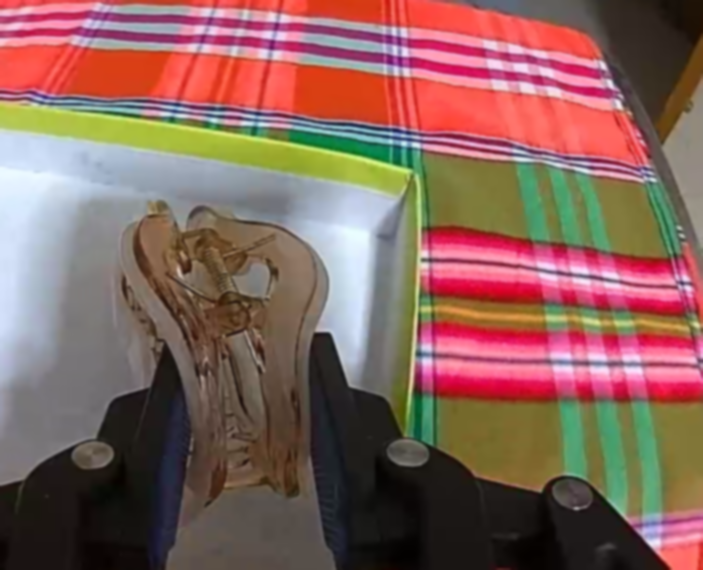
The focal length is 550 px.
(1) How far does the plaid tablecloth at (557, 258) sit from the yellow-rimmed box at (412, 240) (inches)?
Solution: 3.1 in.
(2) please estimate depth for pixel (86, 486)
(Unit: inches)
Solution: 2.6 in.
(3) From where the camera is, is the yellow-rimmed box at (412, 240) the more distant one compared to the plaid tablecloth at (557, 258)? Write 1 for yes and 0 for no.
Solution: 0
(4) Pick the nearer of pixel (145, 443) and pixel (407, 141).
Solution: Pixel (145, 443).
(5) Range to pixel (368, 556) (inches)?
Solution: 2.7 in.
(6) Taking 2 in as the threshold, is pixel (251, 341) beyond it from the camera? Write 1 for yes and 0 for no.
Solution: 1
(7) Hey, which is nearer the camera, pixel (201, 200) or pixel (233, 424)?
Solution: Pixel (233, 424).
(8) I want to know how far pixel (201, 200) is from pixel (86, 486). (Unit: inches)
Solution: 5.5 in.
